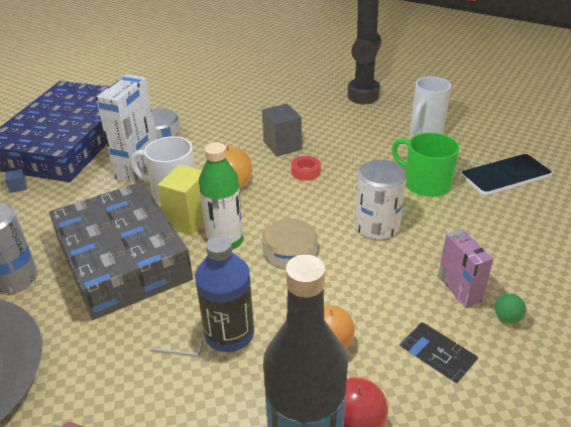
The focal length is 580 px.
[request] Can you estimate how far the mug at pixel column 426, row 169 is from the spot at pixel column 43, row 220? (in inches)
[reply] Approximately 25.7 in.
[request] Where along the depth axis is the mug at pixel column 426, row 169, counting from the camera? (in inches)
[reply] 38.4 in, roughly.
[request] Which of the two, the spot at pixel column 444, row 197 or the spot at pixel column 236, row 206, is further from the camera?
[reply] the spot at pixel column 444, row 197
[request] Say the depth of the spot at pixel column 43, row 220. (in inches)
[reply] Somewhere near 38.6 in.
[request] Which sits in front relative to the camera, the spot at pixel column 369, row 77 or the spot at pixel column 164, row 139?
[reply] The spot at pixel column 164, row 139 is nearer.
